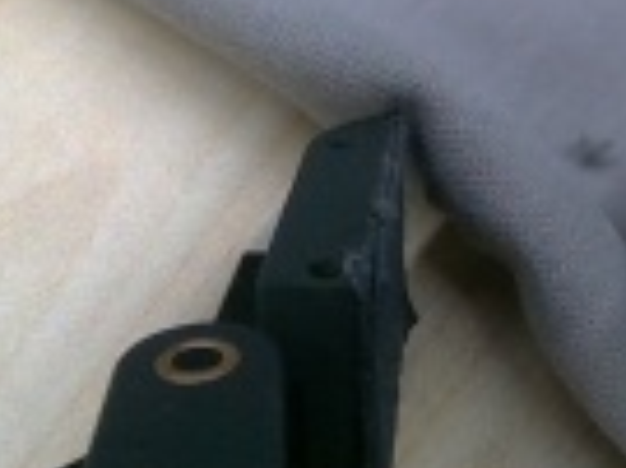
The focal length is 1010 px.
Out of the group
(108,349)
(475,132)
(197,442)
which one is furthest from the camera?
(108,349)

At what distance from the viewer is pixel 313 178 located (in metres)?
0.085

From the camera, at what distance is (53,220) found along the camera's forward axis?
0.398 ft

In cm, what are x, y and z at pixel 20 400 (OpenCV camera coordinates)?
(-3.0, 1.7, 11.4)

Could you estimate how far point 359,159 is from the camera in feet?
0.284

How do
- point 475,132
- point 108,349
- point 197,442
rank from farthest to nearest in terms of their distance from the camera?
point 108,349, point 475,132, point 197,442

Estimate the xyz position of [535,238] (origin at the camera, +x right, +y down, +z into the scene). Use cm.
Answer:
(2.1, 0.0, 9.1)

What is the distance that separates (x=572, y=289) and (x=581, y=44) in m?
0.029

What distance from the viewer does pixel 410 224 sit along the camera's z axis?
100mm

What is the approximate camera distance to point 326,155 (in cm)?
8.9

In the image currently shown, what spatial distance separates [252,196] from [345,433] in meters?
0.051

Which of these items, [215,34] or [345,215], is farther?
[215,34]

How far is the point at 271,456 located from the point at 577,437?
0.175ft

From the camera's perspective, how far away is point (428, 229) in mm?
99

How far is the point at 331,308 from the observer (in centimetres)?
6.9

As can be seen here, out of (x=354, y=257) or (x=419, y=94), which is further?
(x=419, y=94)

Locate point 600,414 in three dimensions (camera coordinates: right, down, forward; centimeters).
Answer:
(2.8, 1.8, 9.7)

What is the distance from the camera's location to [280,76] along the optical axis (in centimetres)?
10.3

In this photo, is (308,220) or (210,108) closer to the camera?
(308,220)

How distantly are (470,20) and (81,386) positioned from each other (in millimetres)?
57

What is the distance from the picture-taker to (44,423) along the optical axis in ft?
0.371

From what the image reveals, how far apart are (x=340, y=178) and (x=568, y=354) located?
2.8 cm
